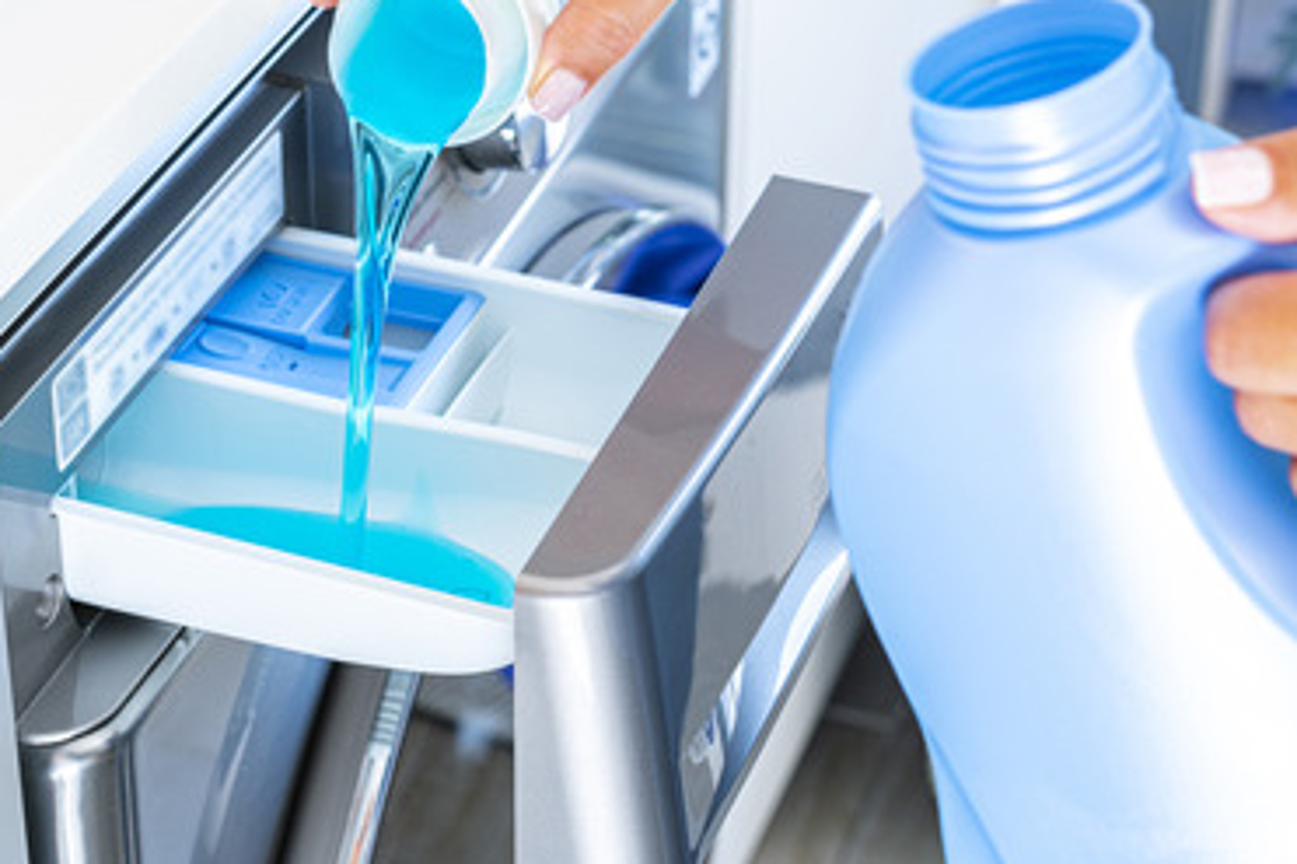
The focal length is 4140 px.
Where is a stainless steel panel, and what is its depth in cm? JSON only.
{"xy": [683, 571], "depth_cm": 100.3}
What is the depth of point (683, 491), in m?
0.996
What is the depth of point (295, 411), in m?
1.080
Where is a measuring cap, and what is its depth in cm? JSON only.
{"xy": [438, 36], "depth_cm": 104.3}
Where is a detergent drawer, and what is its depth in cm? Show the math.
Position in the image: (526, 522)
Endpoints: (50, 508), (833, 529)
Span in the image = sqrt((833 - 50)**2 + (529 - 508)**2) = 783 px
Actual span ~ 19.8 cm
Depth = focal length * actual span / span in the image = 4140 * 19.8 / 783 = 104.7 cm
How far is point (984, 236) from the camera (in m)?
0.895
